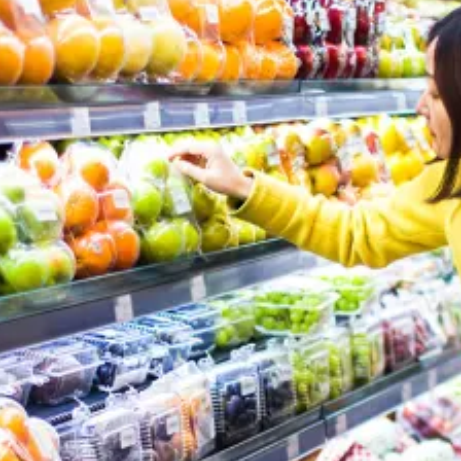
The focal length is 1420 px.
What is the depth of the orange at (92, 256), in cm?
269.1
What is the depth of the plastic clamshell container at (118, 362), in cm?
331.1
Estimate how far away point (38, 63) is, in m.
2.51
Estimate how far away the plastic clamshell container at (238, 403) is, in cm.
323.8
